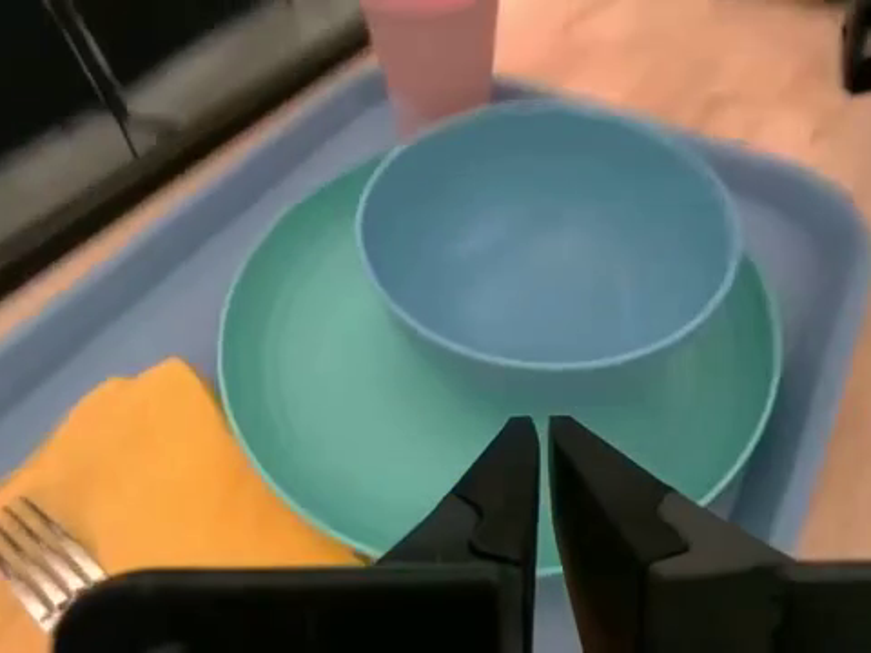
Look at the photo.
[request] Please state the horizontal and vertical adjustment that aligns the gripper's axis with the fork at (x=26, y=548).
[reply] left by 183 millimetres, then down by 97 millimetres
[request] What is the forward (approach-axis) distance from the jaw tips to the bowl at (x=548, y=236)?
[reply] 202 millimetres
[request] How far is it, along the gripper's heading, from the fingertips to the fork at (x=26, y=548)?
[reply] 83 millimetres
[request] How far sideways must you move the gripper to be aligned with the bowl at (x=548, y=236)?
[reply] right by 24 millimetres
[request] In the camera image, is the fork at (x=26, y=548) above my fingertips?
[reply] no
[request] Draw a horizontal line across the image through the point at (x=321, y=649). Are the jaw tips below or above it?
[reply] above
